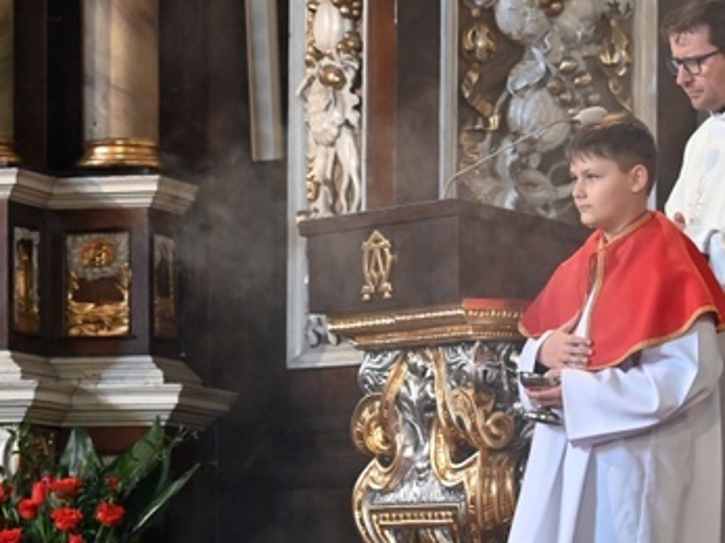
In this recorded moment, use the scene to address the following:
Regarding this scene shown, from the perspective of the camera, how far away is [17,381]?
1134 cm

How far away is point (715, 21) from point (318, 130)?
2537mm

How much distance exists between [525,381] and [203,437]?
344 cm

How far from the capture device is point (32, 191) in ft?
38.4

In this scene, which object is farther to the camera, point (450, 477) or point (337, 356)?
point (337, 356)

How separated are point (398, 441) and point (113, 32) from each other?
2604 mm

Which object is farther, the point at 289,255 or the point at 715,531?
the point at 289,255

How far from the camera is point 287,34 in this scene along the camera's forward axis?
12186mm

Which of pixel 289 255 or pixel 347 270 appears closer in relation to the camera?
pixel 347 270

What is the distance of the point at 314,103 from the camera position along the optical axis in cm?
1182

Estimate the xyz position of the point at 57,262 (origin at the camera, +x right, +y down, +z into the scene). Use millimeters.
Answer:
(-896, -28, 11890)

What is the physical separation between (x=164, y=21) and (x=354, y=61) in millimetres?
917

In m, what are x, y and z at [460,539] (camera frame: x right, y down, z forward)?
(0.23, 0.63, 9.51)

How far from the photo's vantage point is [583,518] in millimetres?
8635

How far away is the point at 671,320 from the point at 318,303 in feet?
5.43

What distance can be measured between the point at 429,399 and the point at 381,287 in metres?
0.30

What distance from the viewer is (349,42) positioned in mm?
11711

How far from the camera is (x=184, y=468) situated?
39.1ft

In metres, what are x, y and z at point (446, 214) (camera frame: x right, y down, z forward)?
(0.20, -0.13, 9.48)

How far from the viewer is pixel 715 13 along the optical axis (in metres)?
9.43

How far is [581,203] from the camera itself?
8.79 metres
